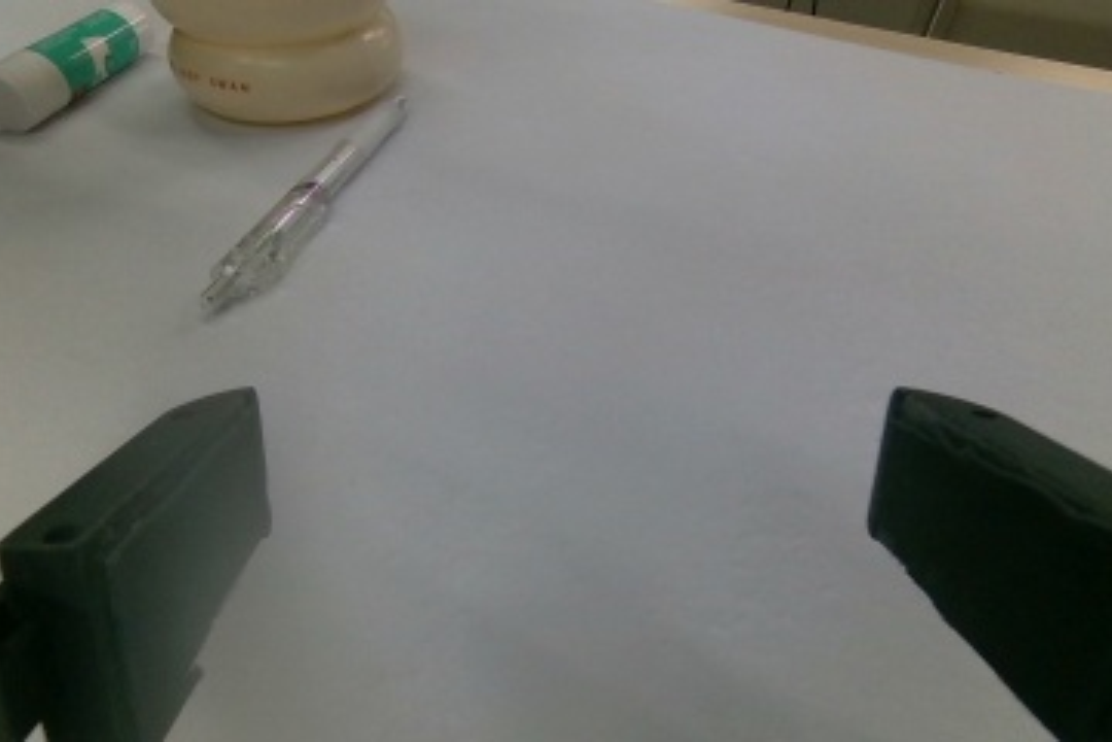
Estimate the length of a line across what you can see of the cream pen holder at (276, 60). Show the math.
Physical size: about 9.3 cm
Edges: (171, 61), (400, 61)
Size in pixels = 400 - 171 = 229 px
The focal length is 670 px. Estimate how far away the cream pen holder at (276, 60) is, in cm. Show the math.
Distance = focal length * physical size / size in pixels = 670 * 9.3 / 229 = 27.2 cm
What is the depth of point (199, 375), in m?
0.180
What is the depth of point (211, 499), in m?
0.073
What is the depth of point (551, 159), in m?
0.263
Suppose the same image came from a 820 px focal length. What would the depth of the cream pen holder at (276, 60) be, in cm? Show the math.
Distance = focal length * physical size / size in pixels = 820 * 9.3 / 229 = 33.3 cm
